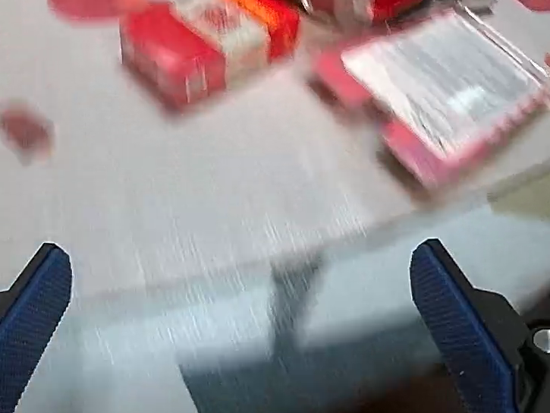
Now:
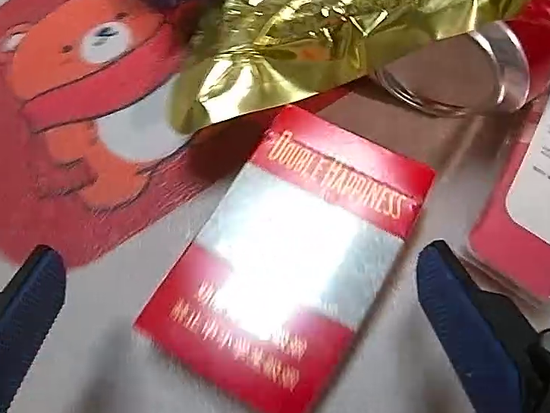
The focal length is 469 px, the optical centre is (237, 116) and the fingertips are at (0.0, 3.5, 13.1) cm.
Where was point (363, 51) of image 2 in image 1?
out of view
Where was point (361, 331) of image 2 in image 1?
[235, 80]
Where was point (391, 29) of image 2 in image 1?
out of view
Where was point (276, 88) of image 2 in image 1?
out of view
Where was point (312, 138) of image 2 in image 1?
out of view
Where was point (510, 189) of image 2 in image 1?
[347, 52]
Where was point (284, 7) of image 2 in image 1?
out of view
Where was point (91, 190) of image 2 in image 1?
[121, 0]
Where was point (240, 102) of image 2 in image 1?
out of view
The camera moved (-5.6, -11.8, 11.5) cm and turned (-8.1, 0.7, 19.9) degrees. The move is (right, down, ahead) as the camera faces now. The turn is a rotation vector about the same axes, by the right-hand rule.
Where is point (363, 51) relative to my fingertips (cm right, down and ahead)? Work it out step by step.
In image 1: out of view, so can't triangulate
Depth by eye ≈ 14.1 cm
Right of the camera = (x - centre x) × depth / focal length = (363 - 237) × 14.1 / 469 = 3.8 cm
Down from the camera = (y - centre y) × depth / focal length = (51 - 116) × 14.1 / 469 = -2.0 cm
From the fingertips = (right, down, depth) - fingertips = (3.8, -2.0, 14.1) - (0.0, 3.5, 13.1) = (3.8, -5.5, 1.0) cm
Between the fingers? no
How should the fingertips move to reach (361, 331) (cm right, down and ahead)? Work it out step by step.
In image 1: (235, 80)
Lens distortion: too large to triangulate
Depth by eye ≈ 13.5 cm
Right of the camera ≈ 4.0 cm
Down from the camera ≈ 6.9 cm
From the fingertips = (right, down, depth) - fingertips = (4.0, 6.9, 13.5) - (0.0, 3.5, 13.1) = (4.0, 3.4, 0.4) cm
Between the fingers? no
